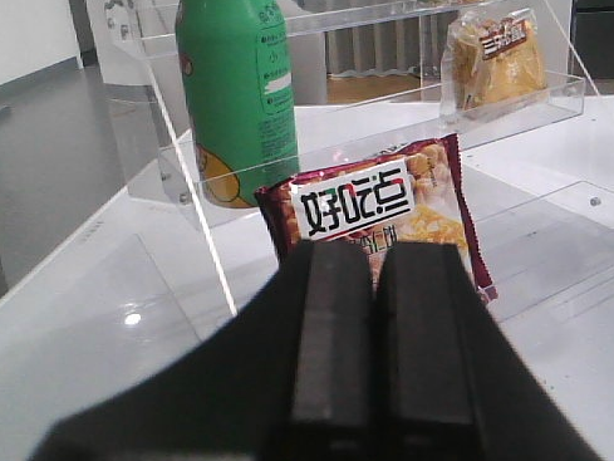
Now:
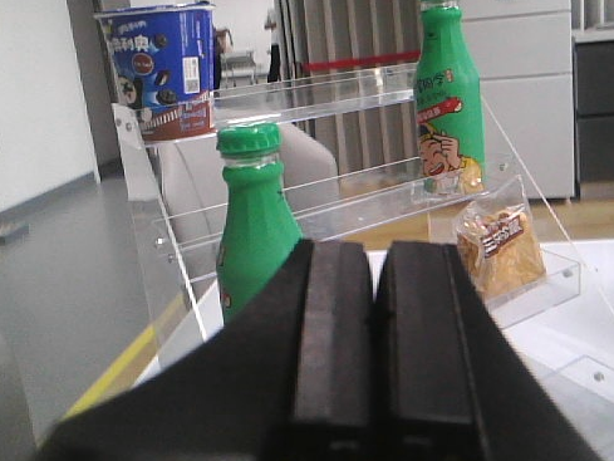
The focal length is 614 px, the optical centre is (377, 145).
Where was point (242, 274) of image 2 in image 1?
[205, 34]
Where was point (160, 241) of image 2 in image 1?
[114, 21]
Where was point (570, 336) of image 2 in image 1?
[565, 173]
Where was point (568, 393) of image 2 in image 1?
[560, 218]
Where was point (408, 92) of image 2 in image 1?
out of view
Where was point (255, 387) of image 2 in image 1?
on the gripper
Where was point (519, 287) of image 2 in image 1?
[517, 99]
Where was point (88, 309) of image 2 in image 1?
[73, 186]
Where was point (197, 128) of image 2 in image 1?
out of view
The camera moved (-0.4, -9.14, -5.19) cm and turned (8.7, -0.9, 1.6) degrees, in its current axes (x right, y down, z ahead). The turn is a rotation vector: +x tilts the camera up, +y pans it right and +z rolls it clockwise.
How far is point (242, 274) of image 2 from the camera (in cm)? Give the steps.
In image 1: (205, 34)
Lens distortion: small
Without the rotation = (205, 34) rotated by (-8.7, 0.9, -1.6) degrees = (216, 133)
Disparity in y = 133 − 274 = -141 px
Pixels from centre = 133 − 145 = -12 px
Depth = (focal length × move down − pixels from centre × move ahead) ÷ disparity = (614 × (-9.14) − (-12) × (-5.19)) ÷ (-141) = (-5611.96 − 62.28) ÷ (-141) = -5674.24 ÷ (-141) = 40.2 cm
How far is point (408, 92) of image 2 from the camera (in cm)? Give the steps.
In image 1: out of view, so can't triangulate
Depth by eye ≈ 62.5 cm
